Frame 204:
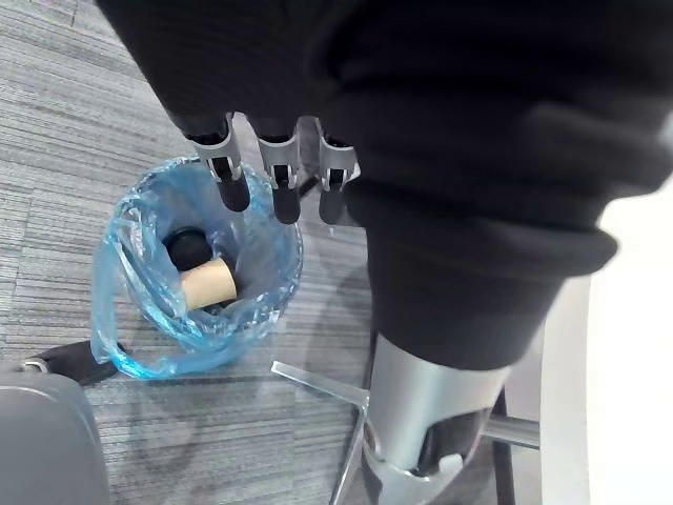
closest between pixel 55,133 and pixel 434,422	pixel 434,422
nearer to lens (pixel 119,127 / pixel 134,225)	pixel 134,225
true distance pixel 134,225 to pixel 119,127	35 centimeters
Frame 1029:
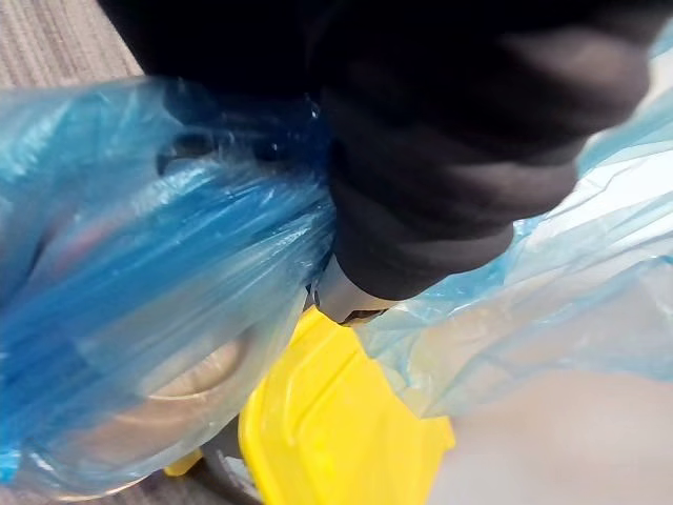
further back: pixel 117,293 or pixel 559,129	pixel 117,293
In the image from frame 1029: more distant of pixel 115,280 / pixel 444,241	pixel 115,280
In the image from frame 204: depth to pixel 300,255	45 centimeters
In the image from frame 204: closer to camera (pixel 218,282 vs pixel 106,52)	pixel 218,282
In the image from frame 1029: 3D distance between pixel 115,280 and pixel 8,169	4 centimeters
